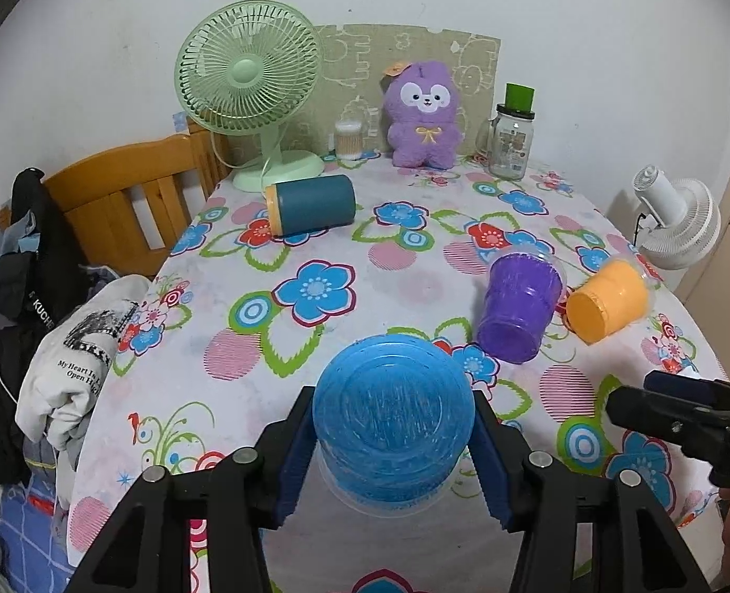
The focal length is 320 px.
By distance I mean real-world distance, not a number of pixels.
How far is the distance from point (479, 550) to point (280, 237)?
39.0 cm

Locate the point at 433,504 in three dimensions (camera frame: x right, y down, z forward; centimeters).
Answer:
(4.2, 13.1, 17.1)

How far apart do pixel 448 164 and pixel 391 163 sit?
109mm

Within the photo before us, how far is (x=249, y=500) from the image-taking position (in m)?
0.063

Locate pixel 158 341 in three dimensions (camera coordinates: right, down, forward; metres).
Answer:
(-0.211, 0.042, 0.278)

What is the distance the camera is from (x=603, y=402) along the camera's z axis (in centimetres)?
21.0

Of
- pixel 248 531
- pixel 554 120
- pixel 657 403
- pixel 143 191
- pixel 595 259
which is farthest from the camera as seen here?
pixel 143 191

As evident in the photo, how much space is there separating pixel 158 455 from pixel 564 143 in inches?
36.02

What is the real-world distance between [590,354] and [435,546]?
22.2 cm

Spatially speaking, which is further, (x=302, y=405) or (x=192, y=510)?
(x=302, y=405)

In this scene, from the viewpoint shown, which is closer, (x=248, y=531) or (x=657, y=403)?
(x=248, y=531)

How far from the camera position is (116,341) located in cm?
40.8

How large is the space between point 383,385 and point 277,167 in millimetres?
529

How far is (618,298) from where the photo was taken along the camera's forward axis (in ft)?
0.744

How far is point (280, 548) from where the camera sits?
0.493 ft

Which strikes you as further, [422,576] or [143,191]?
[143,191]

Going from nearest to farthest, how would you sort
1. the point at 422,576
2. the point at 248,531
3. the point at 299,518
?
the point at 248,531 → the point at 422,576 → the point at 299,518

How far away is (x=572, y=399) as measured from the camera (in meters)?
0.217

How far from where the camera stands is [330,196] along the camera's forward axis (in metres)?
0.382

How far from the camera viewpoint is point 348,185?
0.390 m

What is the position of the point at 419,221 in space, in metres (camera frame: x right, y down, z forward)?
(0.071, -0.099, 0.416)

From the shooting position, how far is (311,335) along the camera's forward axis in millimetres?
280

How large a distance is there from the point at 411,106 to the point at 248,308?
0.448 metres
